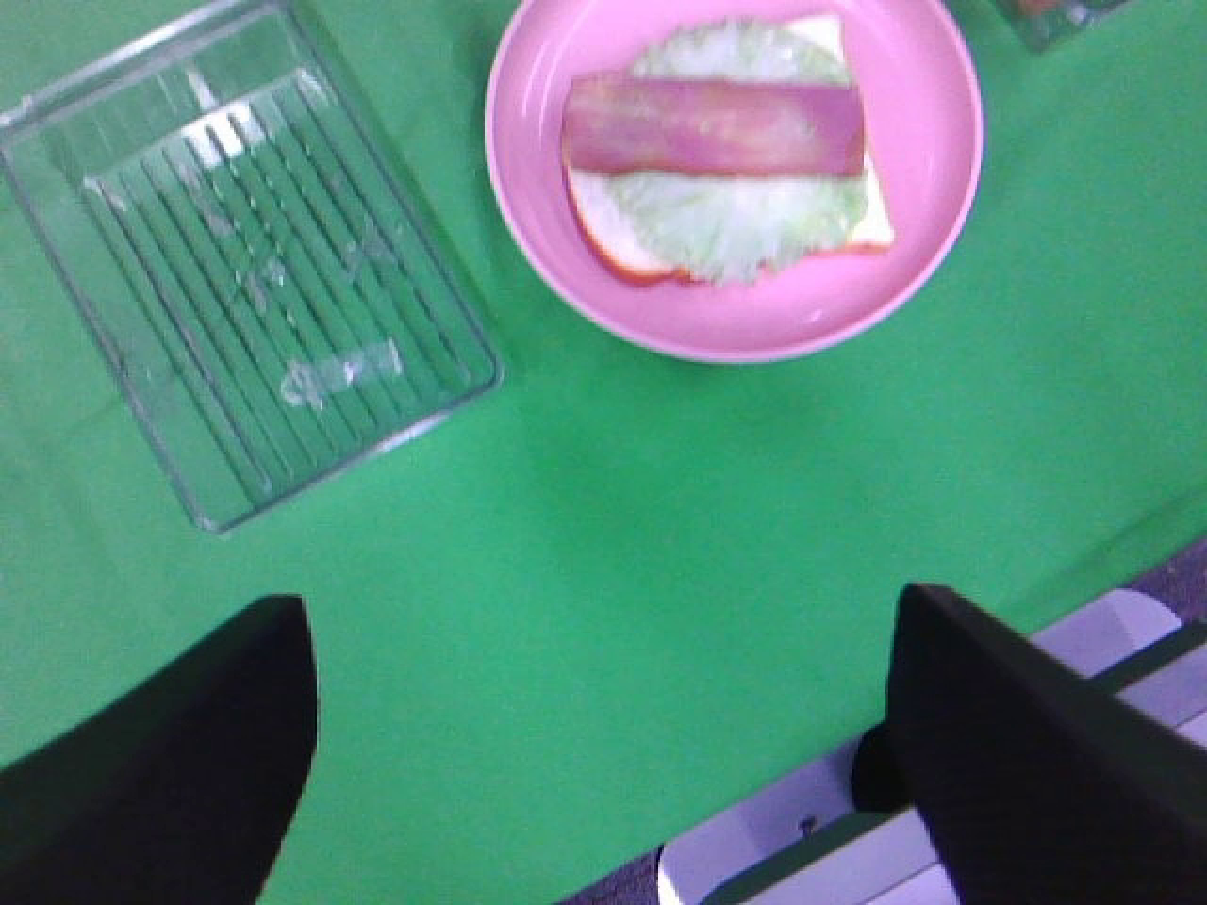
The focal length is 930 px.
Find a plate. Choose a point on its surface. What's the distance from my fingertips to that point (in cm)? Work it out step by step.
Where the fingertips would meet: at (599, 656), depth ≈ 12.1 cm
Plate: at (908, 51), depth ≈ 41.0 cm
Ahead = object depth - fingertip depth = 41.0 - 12.1 = 28.9 cm
Right of the fingertips ≈ 13.5 cm
Down from the fingertips ≈ -18.9 cm
Distance = sqrt(ahead^2 + right^2 + down^2) = sqrt(28.9^2 + 13.5^2 + (-18.9)^2) = 37.1 cm
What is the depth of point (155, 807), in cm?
8.0
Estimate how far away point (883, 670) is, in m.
0.405
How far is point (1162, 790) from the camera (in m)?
0.073
